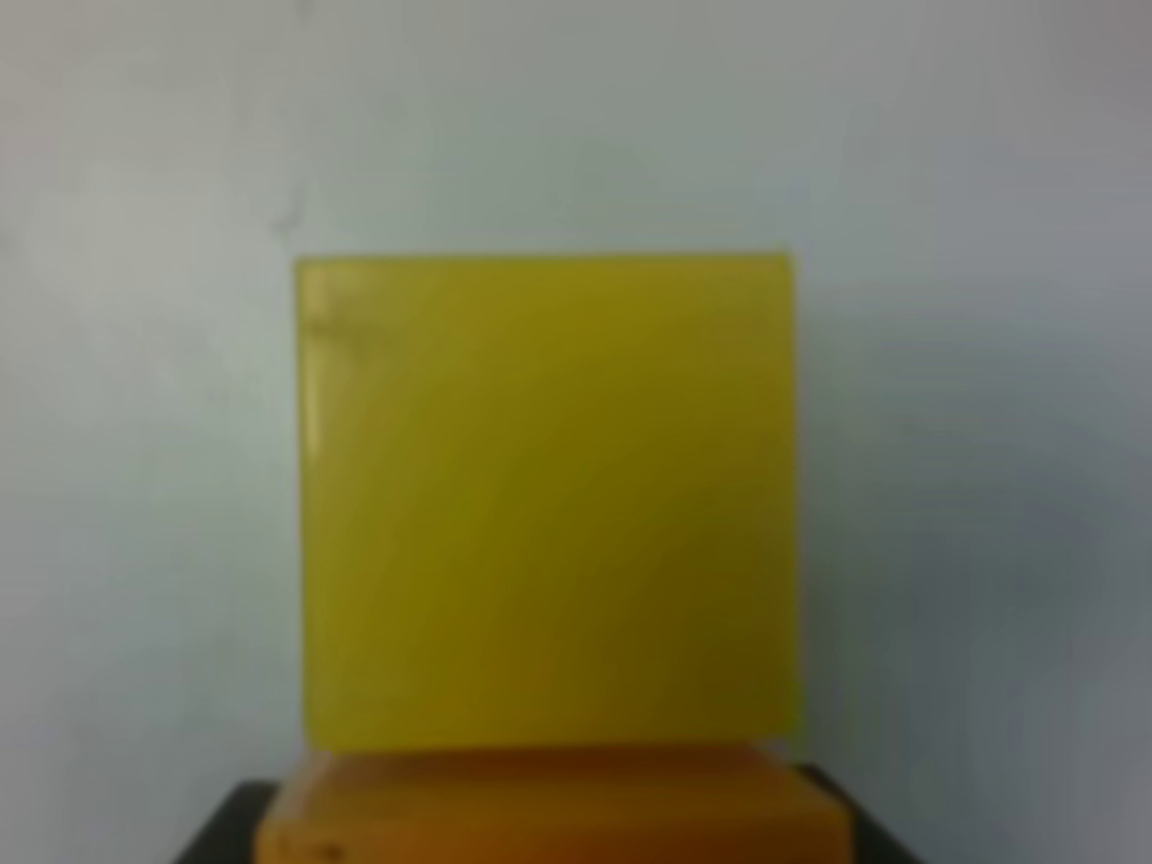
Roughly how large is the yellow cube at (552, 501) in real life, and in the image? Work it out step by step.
True span ≈ 3.8 cm
Endpoints: (303, 505), (792, 498)
Span in the image = sqrt((792 - 303)^2 + (505 - 498)^2) = 489 px
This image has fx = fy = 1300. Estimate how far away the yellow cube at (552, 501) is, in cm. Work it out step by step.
Distance = focal length * true span / span in the image = 1300 * 3.8 / 489 = 10.1 cm
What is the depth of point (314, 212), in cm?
13.7
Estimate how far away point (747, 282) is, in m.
0.099
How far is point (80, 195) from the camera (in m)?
0.137
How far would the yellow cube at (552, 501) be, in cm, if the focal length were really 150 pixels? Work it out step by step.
Distance = focal length * true span / span in the image = 150 * 3.8 / 489 = 1.2 cm
